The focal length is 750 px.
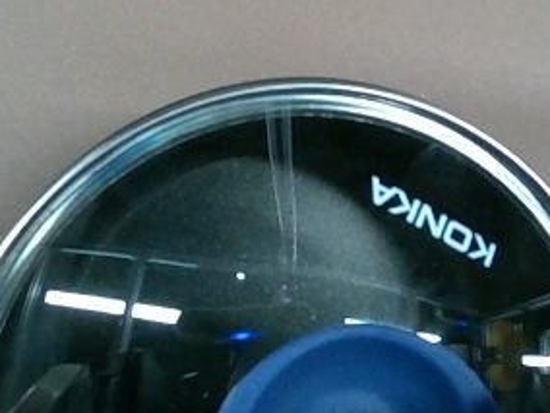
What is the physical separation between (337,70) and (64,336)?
0.133 metres

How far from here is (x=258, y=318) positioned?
0.223m

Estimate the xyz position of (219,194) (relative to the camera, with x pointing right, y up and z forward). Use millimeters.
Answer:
(-15, 4, 218)

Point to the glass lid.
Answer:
[297,320]

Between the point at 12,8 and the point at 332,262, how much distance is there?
0.143 m

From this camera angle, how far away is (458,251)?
21.3 cm

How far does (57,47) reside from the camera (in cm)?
26.7

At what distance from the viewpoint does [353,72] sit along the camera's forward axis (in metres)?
0.278

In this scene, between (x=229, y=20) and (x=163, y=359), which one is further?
(x=229, y=20)

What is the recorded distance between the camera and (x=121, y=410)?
0.222 metres

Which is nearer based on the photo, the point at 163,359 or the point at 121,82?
the point at 163,359

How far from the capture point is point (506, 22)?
0.284 meters

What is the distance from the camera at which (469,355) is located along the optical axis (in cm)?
21.5

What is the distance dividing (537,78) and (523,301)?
4.47 inches

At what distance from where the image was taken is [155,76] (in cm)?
27.0

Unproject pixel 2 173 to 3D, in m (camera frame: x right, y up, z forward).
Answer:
(-0.091, 0.012, 0.265)

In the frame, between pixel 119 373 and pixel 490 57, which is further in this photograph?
pixel 490 57
